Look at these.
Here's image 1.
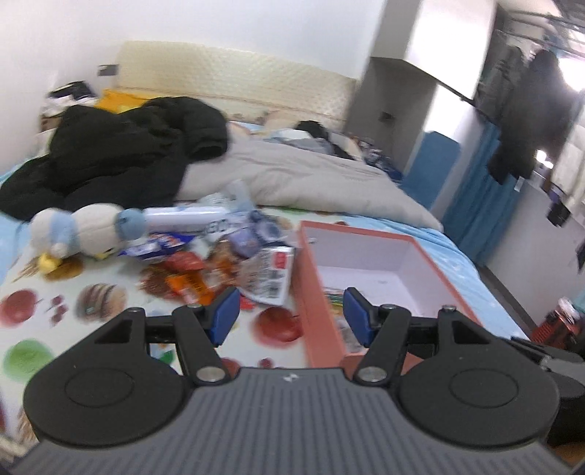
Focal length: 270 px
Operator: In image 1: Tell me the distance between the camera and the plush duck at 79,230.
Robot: 0.40 metres
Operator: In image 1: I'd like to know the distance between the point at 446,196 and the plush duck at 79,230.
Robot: 2.60 metres
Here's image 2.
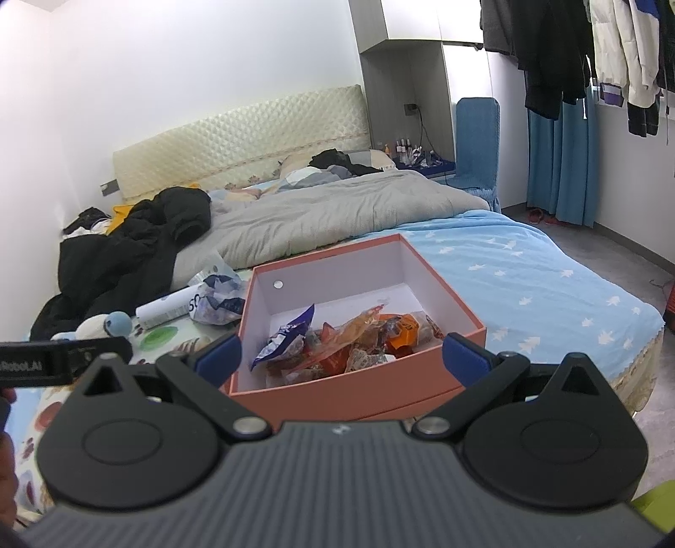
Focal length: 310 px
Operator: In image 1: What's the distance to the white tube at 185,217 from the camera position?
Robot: 0.60 metres
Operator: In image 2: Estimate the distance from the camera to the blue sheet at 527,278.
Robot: 0.59 metres
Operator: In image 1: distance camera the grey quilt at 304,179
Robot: 0.93 metres
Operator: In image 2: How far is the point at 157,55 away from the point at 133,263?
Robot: 1.74 metres
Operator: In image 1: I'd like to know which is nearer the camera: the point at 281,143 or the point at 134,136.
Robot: the point at 134,136
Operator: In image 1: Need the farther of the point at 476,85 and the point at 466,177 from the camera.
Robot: the point at 466,177
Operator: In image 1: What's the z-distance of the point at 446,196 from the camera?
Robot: 2.22 metres
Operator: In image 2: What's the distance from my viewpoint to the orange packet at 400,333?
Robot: 0.45 metres
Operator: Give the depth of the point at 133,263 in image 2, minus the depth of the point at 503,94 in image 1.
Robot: -0.31 metres
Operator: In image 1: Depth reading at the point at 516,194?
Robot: 1.65 metres
